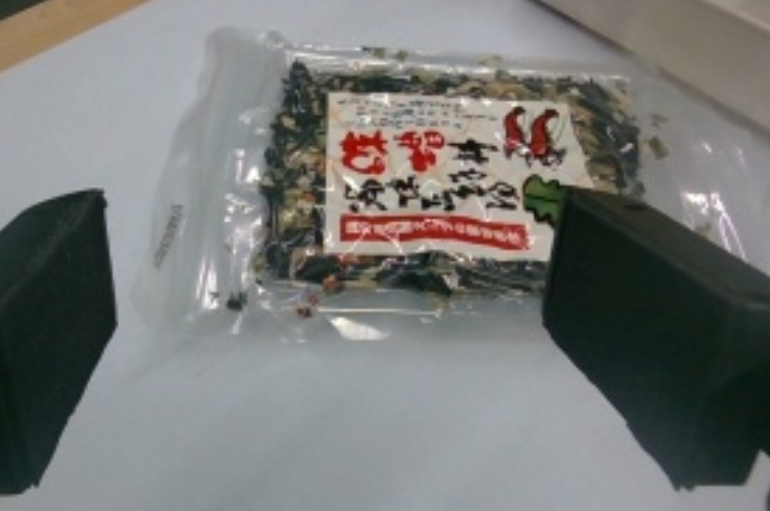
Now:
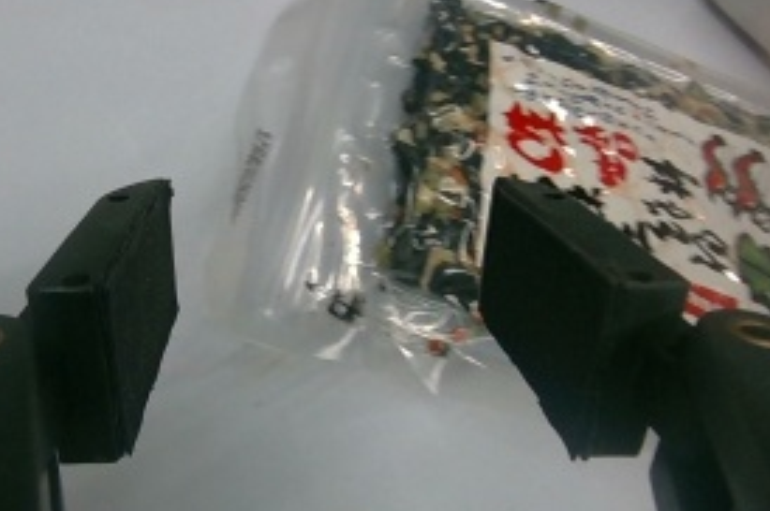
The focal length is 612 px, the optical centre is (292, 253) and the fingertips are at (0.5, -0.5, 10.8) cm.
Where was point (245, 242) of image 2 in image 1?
[169, 279]
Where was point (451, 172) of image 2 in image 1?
[303, 196]
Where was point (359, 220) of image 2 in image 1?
[241, 244]
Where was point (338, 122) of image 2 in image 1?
[222, 184]
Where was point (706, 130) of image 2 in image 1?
[507, 105]
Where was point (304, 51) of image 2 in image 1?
[197, 143]
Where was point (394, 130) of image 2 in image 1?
[260, 179]
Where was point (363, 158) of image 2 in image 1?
[242, 203]
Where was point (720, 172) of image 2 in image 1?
[518, 134]
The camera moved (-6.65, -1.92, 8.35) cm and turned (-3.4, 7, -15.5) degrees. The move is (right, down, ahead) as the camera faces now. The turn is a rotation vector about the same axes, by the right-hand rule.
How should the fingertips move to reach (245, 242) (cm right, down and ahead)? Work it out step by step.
Same point in image 1: (169, 279)
Lens distortion: small
With the camera's turn undone = (169, 279) rotated by (3.4, -7, 15.5) degrees = (92, 198)
Shift in x = 92 − 245 = -153 px
Pixels from centre = 92 − 292 = -200 px
Depth = (focal length × move right − pixels from centre × move ahead) / shift = (612 × (-6.65) − (-200) × 8.35) / (-153) = (-4069.8 − (-1670)) / (-153) = -2399.8 / (-153) = 15.7 cm
Right of the camera = (x − centre x) × depth / focal length = (245 − 292) × 15.7 / 612 = -1.2 cm
Down from the camera = (y − centre y) × depth / focal length = (242 − 253) × 15.7 / 612 = -0.3 cm
From the fingertips = (right, down, depth) − fingertips = (-1.2, -0.3, 15.7) − (0.5, -0.5, 10.8) = (-1.7, 0.2, 4.9) cm
Would the fingertips close on that exact spot? no
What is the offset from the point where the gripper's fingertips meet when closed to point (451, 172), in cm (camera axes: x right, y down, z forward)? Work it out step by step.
Same point in image 1: (303, 196)
Lens distortion: small
With the camera's turn undone = (303, 196) rotated by (3.4, -7, 15.5) degrees = (249, 154)
Shift in x = 249 − 451 = -202 px
Pixels from centre = 249 − 292 = -43 px
Depth = (focal length × move right − pixels from centre × move ahead) / shift = (612 × (-6.65) − (-43) × 8.35) / (-202) = (-4069.8 − (-359.05)) / (-202) = -3710.75 / (-202) = 18.4 cm
Right of the camera = (x − centre x) × depth / focal length = (451 − 292) × 18.4 / 612 = 4.8 cm
Down from the camera = (y − centre y) × depth / focal length = (172 − 253) × 18.4 / 612 = -2.4 cm
From the fingertips = (right, down, depth) − fingertips = (4.8, -2.4, 18.4) − (0.5, -0.5, 10.8) = (4.3, -1.9, 7.6) cm
Would the fingertips close on that exact spot? no
